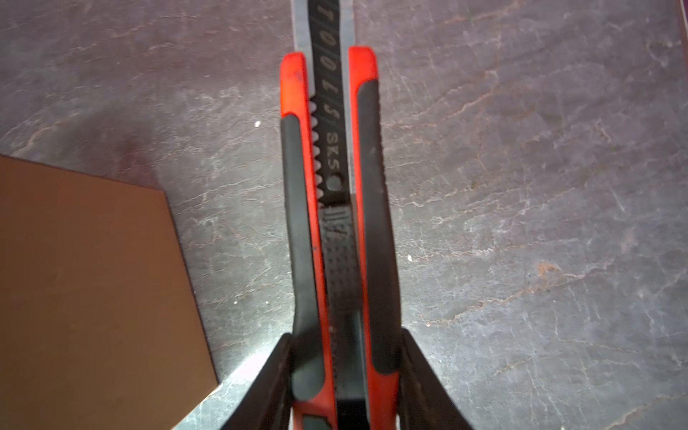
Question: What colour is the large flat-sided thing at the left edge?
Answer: Brown.

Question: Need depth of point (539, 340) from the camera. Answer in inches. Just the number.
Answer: 9.1

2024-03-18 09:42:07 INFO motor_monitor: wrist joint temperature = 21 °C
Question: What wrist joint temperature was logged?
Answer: 21 °C

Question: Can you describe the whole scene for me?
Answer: A red and black utility knife is held upright in the middle of the view, with dark gripper fingers around its lower end. Behind it is a dark grey stone-like surface with pale veins. A plain brown box-like object fills the lower left.

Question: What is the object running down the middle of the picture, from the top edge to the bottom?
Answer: It looks like a utility knife with a red and black handle.

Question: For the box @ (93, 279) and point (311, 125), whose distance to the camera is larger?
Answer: box @ (93, 279)

